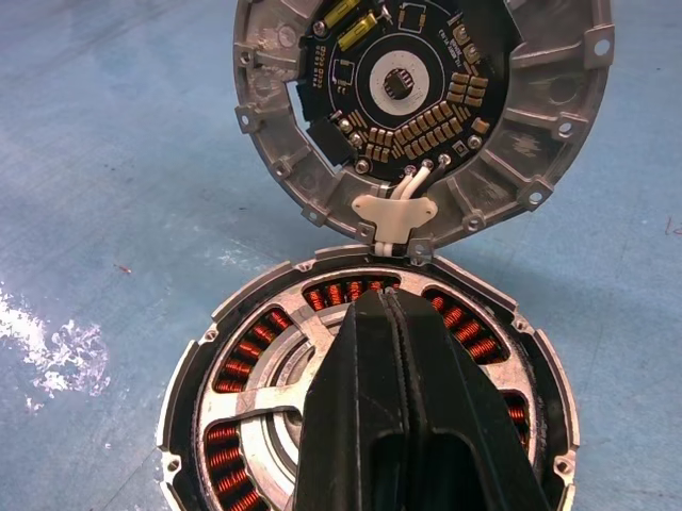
The lid at x=421, y=105 sits 11.3cm from the camera.
Going straight from the surface at x=268, y=375 to the motor housing at x=279, y=399 covers 1.0cm.
The 3D distance between the lid at x=421, y=105 and the surface at x=605, y=257 comes to 10.9cm.
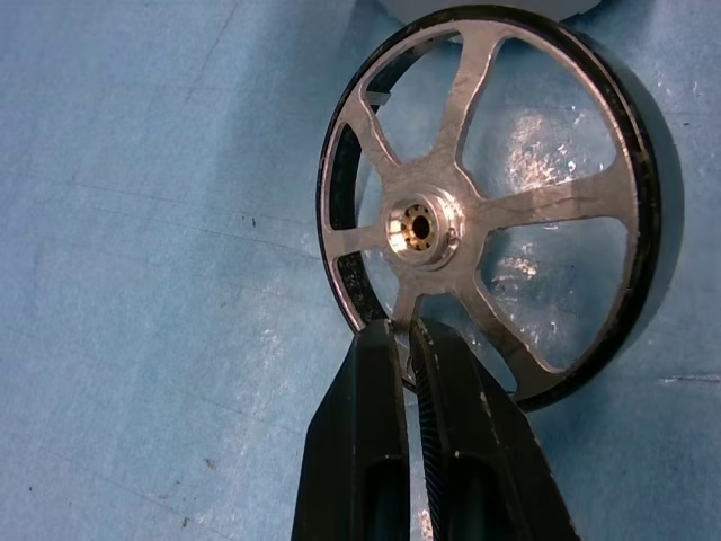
The spoked rotor at x=483, y=213 sits 9.0cm from the camera.
Going straight from the surface at x=172, y=321 to the surface at x=240, y=454 covers 5.1cm.
The 3D distance between the spoked rotor at x=483, y=213 and the surface at x=25, y=116 comes to 21.3cm.
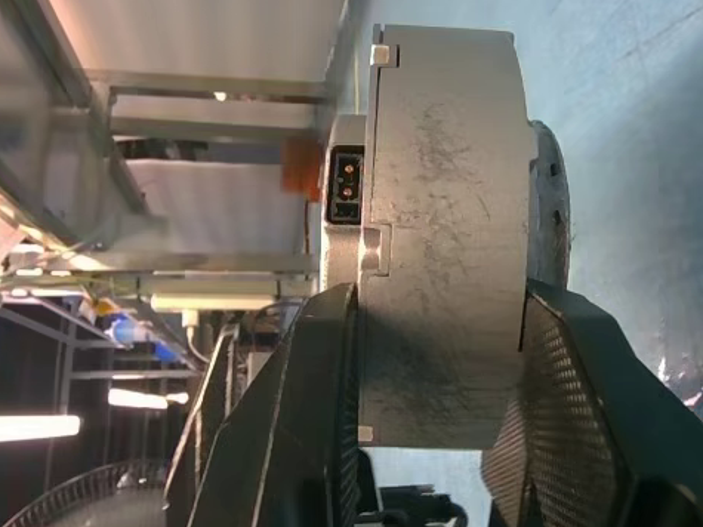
The surface at x=505, y=394 sits 9.4cm from the camera.
Going straight from the surface at x=71, y=98 to the surface at x=505, y=394 covers 106.3cm.
The 3D distance between the surface at x=554, y=412 and the surface at x=400, y=230 comes to 3.4cm.
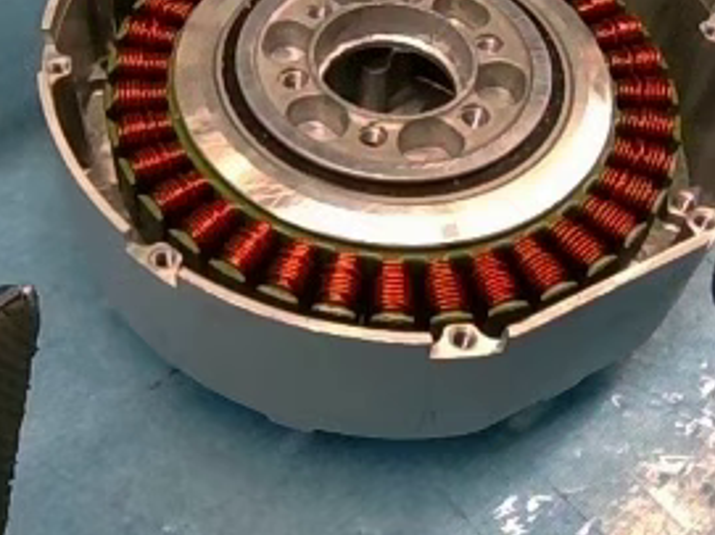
The surface at x=17, y=407 sits 10.1cm from the camera.
Going straight from the surface at x=344, y=46 to the surface at x=626, y=488 covers 7.2cm.
The 3D distance between the surface at x=267, y=254 and the metal bearing at x=394, y=67 comes to 4.1cm.
